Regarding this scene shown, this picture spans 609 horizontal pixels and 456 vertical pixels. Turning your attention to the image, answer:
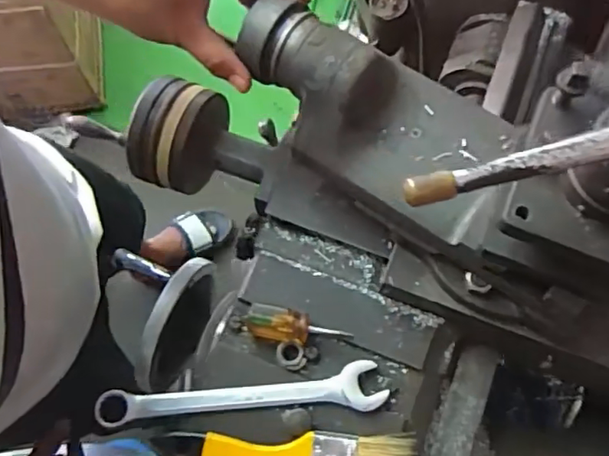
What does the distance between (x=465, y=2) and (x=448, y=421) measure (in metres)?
0.456

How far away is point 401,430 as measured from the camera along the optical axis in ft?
1.427

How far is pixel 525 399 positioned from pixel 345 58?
600 mm

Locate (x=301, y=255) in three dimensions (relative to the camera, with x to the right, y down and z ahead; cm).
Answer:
(-0.3, 2.4, 49.0)

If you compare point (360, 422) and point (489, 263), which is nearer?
point (489, 263)

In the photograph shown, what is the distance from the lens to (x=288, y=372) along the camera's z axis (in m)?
0.456

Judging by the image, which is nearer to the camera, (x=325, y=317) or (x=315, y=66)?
(x=315, y=66)

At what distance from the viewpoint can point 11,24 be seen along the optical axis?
49.79 inches

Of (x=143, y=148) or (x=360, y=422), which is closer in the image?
(x=360, y=422)

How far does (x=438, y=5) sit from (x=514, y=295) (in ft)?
1.313

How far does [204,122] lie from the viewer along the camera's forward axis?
0.505 m

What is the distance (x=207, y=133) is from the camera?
0.510 metres

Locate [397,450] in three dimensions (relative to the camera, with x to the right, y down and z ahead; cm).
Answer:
(6.8, 16.4, 41.9)

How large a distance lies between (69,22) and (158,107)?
0.967 meters

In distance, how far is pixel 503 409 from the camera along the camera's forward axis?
0.777 m

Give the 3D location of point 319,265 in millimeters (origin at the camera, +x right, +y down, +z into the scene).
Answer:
(13, 32, 485)

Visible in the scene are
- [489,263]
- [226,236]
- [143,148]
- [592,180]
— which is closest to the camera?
[592,180]

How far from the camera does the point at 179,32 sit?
0.408m

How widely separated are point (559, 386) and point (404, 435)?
0.461 meters

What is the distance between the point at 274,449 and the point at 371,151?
0.768 ft

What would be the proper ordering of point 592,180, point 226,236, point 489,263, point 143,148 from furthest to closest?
point 226,236 → point 143,148 → point 489,263 → point 592,180

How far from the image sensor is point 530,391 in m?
0.790

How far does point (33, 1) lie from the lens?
1220 mm
